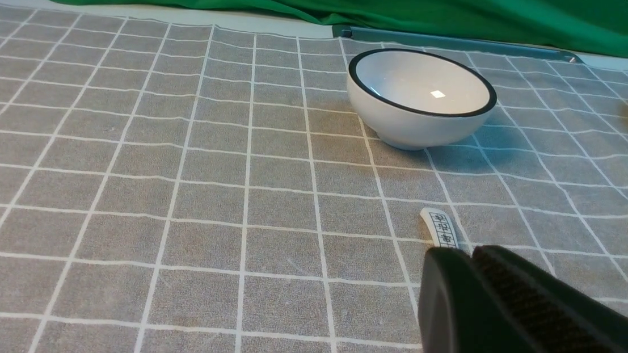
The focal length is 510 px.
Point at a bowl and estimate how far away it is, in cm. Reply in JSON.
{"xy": [422, 99], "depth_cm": 43.7}
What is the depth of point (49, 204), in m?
0.322
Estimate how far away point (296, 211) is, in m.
0.340
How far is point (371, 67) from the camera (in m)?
0.427
